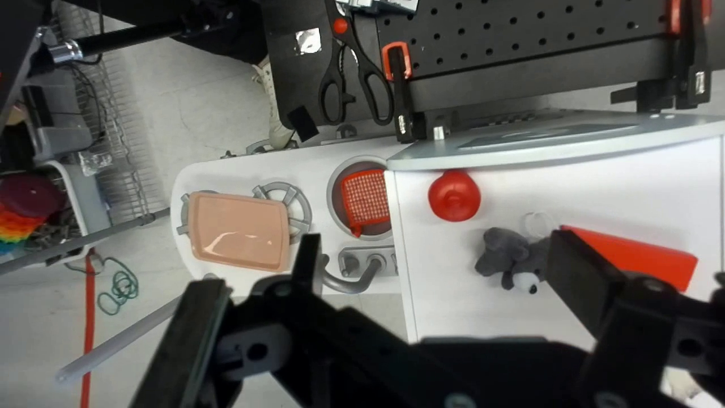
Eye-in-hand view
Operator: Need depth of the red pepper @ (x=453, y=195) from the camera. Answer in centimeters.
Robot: 31.4 cm
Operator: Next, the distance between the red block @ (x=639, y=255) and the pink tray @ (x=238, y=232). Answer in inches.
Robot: 27.3 in
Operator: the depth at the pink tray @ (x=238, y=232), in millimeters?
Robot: 834 mm
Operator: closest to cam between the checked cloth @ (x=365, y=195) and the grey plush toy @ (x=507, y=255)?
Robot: The grey plush toy
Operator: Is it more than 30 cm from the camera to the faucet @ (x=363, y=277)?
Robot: Yes
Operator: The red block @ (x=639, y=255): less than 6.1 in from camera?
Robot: No
